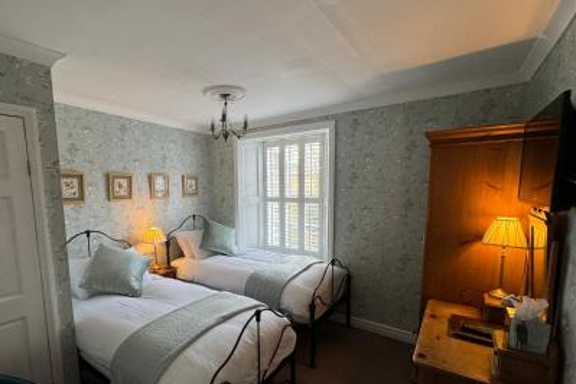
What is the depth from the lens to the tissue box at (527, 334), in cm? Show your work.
Edges: (508, 336), (550, 336)
Real size parallel to the image plane ~ 18.7 cm
Size in the image = 550 - 508 = 42 px
Focal length ~ 300 px
Depth = focal length * real size / size in the image = 300 * 18.7 / 42 = 133.6 cm
